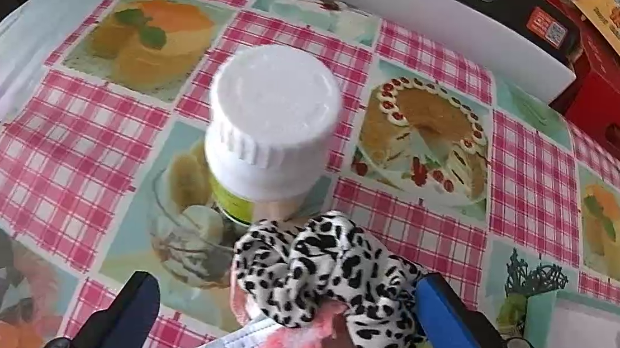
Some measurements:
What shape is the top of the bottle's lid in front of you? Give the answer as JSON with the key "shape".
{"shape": "round"}
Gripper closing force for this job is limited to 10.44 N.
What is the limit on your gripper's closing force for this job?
The closing force limit is 10.44 N.
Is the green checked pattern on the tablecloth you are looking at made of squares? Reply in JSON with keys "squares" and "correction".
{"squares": true, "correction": "The checked pattern is pink and white, not green."}
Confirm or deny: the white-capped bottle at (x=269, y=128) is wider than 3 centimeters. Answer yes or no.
yes
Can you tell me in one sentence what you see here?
A bottle with a white lid and a black-and-white animal-print scrunchie are on a tablecloth printed with desserts and checks, with some boxes around the edges.
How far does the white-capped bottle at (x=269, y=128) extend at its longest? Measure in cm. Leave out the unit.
6.9
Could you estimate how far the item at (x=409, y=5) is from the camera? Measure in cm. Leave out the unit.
31.6
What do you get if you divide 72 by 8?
It is 9.
